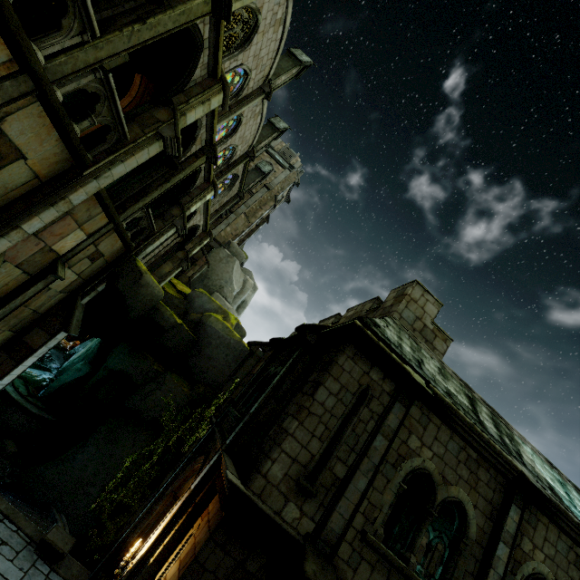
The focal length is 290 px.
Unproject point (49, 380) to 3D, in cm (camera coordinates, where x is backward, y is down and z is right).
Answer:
(-1827, 568, -1515)

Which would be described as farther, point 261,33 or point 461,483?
point 261,33

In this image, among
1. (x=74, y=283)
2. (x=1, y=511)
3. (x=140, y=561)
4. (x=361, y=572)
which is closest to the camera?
(x=361, y=572)

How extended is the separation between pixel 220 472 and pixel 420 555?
18676 millimetres

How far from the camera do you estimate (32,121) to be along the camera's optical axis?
20.6 feet

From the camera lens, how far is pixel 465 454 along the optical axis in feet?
23.4

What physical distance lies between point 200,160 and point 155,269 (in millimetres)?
9291

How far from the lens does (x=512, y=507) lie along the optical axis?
6969mm

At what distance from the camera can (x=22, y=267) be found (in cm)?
916

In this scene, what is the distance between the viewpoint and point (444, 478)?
6.80 metres

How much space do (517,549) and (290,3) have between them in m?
23.1

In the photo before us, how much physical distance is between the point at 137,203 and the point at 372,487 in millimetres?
12133

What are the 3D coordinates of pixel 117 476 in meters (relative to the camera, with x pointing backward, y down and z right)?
(-13.34, 8.56, -7.94)

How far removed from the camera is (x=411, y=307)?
972 cm

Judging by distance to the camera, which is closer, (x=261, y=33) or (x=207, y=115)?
(x=207, y=115)

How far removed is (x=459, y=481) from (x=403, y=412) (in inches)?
80.9

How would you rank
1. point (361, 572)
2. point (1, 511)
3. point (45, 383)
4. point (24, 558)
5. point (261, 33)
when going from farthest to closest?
point (45, 383) → point (261, 33) → point (1, 511) → point (24, 558) → point (361, 572)

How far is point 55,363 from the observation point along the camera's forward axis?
23625 mm

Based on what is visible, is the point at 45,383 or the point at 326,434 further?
the point at 45,383

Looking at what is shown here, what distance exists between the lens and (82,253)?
1109cm

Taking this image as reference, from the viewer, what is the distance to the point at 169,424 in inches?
611

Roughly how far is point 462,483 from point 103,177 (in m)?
12.4

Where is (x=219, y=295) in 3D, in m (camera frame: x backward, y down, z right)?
(-27.66, 0.56, -6.70)
